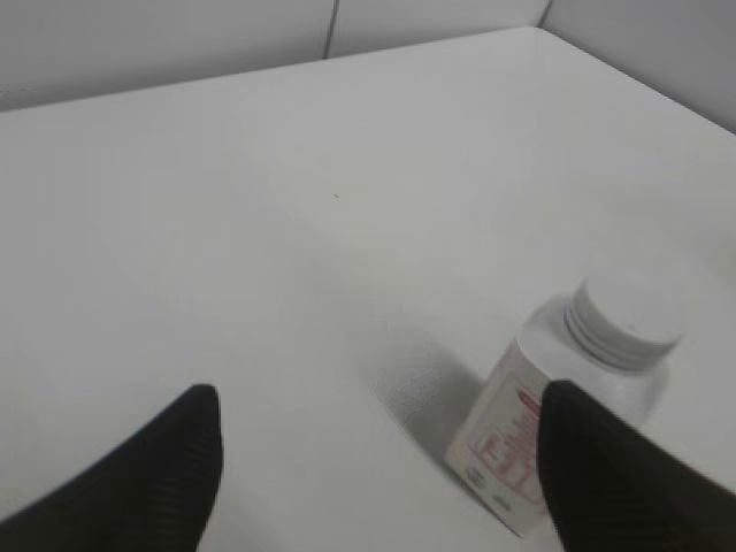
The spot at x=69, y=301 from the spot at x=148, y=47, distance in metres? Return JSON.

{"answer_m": 0.273}

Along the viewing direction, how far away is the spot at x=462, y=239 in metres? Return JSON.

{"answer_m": 0.418}

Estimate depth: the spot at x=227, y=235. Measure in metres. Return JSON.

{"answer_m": 0.367}

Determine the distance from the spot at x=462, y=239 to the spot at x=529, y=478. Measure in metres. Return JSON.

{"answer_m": 0.207}

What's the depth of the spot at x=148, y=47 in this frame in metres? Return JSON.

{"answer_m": 0.485}

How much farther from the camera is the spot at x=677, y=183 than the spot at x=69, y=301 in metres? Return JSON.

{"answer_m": 0.247}

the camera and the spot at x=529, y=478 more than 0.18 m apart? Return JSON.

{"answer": true}

